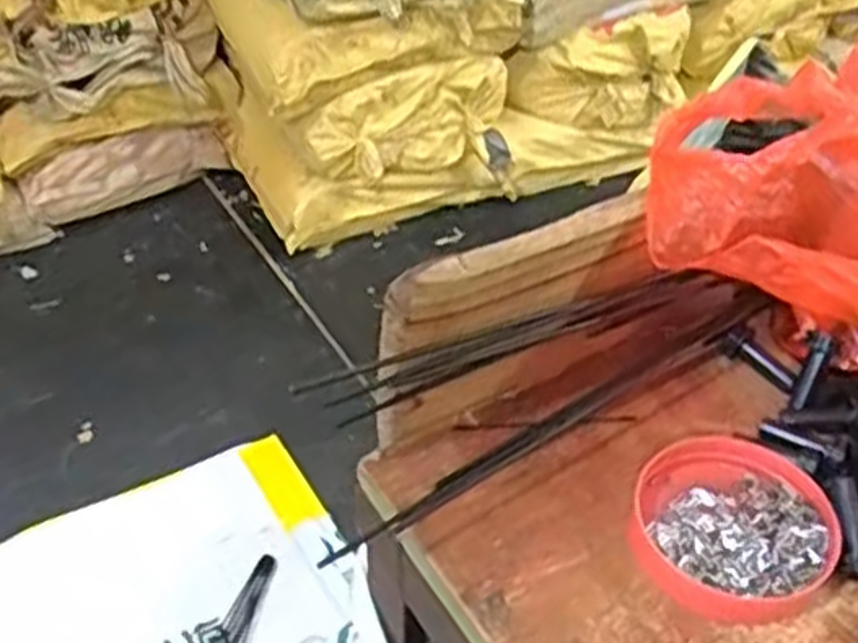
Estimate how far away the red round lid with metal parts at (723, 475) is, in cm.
41.0
